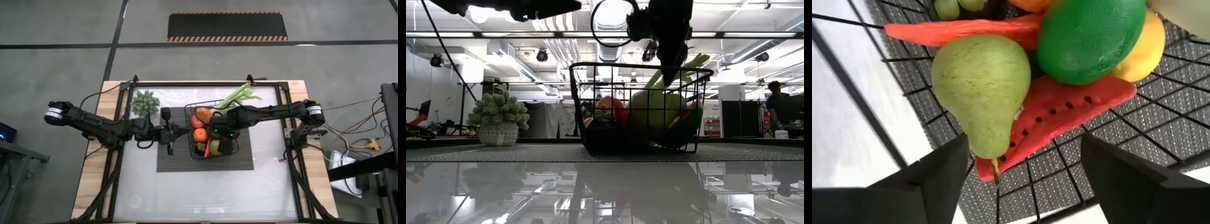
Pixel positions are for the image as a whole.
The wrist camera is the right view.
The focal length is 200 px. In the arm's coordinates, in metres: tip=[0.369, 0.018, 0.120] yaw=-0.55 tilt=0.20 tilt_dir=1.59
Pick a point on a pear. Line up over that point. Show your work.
Pear: pixel (981, 90)
Where the gripper would land: (1031, 122)
Gap right in the image ≈ -0.032 m
Gap up in the image ≈ 0.027 m
Image right, in the arm's axes = (cos(yaw), sin(yaw)) = (cos(-0.55), sin(-0.55)) = (0.853, -0.523)
Image up, in the arm's axes = (-sin(yaw), cos(yaw)) = (0.523, 0.853)
Move = gap right × image right + gap up × image up = -0.032 × (0.853, -0.523) + 0.027 × (0.523, 0.853) = (-0.013, 0.040) m
Goal = tip + move = (0.369, 0.018) + (-0.013, 0.040) = (0.356, 0.058) m
Length of the move = √((-0.013)² + 0.040²) = 0.042 m
Lined up to begin with (within 0.02 m)? 0.042 ≥ 0.02, so no
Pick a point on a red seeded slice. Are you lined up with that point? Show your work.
Red seeded slice: pixel (1061, 109)
Where the gripper would land: (1031, 122)
Gap right in the image ≈ 0.023 m
Gap up in the image ≈ 0.010 m
Image right, in the arm's axes = (cos(yaw), sin(yaw)) = (cos(-0.55), sin(-0.55)) = (0.853, -0.523)
Image up, in the arm's axes = (-sin(yaw), cos(yaw)) = (0.523, 0.853)
Move = gap right × image right + gap up × image up = 0.023 × (0.853, -0.523) + 0.010 × (0.523, 0.853) = (0.025, -0.003) m
Goal = tip + move = (0.369, 0.018) + (0.025, -0.003) = (0.394, 0.015) m
Length of the move = √(0.025² + (-0.003)²) = 0.025 m
Lined up (within 0.02 m)? 0.025 ≥ 0.02, so no
